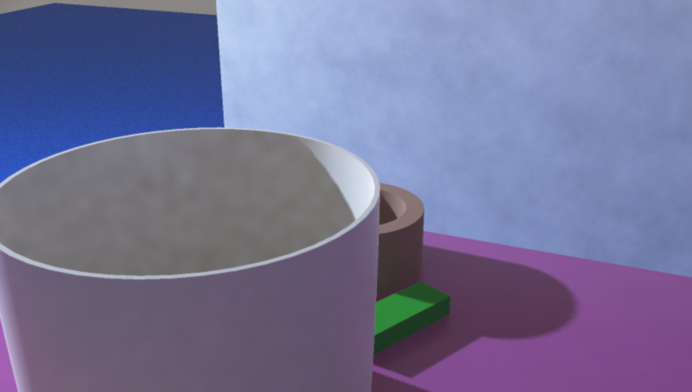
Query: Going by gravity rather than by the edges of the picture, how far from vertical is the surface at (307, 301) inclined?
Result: About 1°
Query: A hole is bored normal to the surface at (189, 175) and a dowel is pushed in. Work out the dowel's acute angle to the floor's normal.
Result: About 89°
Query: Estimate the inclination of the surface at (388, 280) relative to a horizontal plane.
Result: About 90°
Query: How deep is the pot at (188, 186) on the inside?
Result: About 0.135 m
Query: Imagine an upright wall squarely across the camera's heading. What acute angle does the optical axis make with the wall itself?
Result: About 67°
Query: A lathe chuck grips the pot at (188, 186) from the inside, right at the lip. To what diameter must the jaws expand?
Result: About 0.181 m
